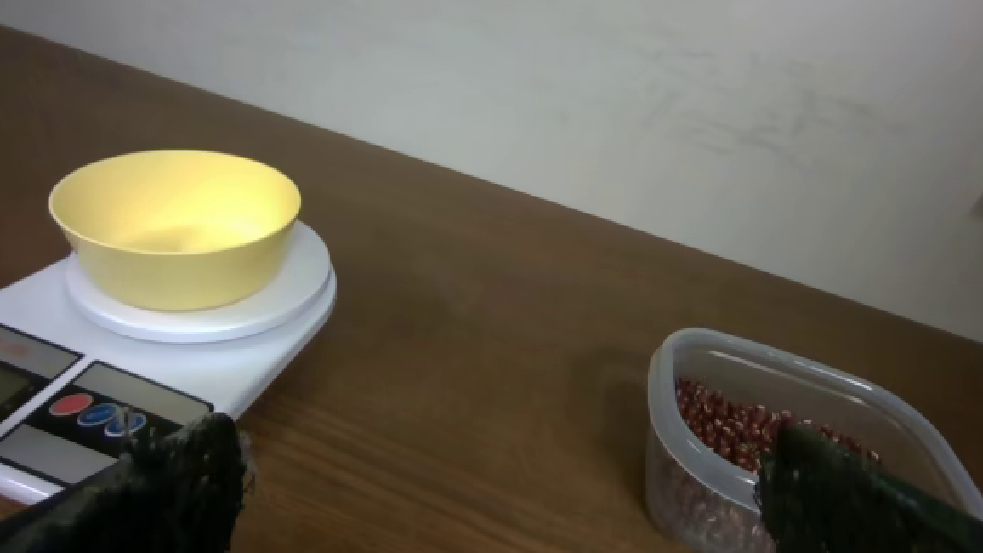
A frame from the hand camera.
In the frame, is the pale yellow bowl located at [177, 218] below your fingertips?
No.
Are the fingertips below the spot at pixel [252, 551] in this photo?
No.
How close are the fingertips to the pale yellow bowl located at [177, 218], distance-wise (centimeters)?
approx 33.6 cm
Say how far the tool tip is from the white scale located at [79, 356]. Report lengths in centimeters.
About 27.8 cm.
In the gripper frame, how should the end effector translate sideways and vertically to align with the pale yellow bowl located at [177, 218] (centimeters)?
Left: 21.4 cm, then down: 5.8 cm.
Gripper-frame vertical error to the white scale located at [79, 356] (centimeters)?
Down: 9.1 cm.
